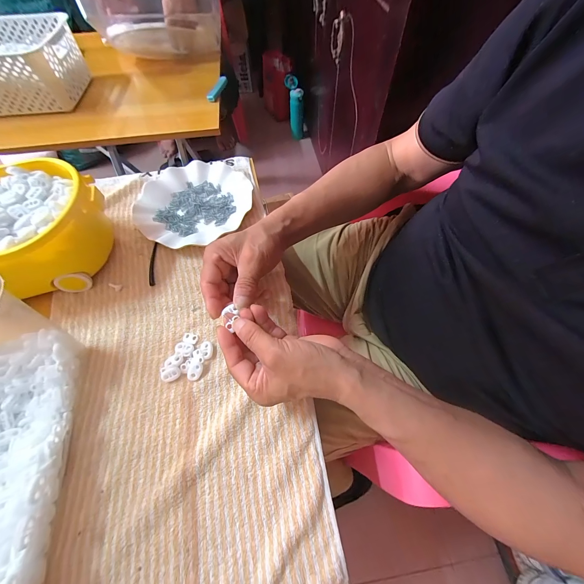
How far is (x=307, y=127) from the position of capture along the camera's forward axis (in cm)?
137.9

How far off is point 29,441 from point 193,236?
0.298m

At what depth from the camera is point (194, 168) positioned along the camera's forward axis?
18.31 inches

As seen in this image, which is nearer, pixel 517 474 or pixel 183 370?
pixel 517 474

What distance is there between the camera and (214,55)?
0.744 meters

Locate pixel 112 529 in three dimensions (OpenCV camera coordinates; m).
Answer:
(-0.172, 0.228, 0.249)

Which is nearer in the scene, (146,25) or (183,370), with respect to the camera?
(183,370)

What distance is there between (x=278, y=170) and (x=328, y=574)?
144.4cm

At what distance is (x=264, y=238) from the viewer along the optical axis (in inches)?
11.86

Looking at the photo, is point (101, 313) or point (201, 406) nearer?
point (201, 406)

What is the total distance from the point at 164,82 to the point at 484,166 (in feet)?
2.751

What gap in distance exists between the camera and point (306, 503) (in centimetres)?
25.1

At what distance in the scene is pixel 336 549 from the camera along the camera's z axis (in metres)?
0.239

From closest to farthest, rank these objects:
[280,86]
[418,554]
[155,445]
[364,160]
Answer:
[155,445], [364,160], [418,554], [280,86]

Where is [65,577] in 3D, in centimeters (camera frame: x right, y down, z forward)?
(-20.5, 25.8, 23.5)

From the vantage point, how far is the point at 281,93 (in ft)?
4.473

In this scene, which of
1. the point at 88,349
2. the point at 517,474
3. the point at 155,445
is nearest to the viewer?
the point at 517,474

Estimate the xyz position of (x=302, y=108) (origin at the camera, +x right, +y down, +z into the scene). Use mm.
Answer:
(53, -895, 1266)

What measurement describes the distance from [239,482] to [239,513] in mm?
24

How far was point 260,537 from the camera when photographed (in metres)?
0.244

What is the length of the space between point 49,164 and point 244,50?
61.92 inches

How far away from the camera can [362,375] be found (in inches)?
9.23

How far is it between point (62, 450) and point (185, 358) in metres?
0.140
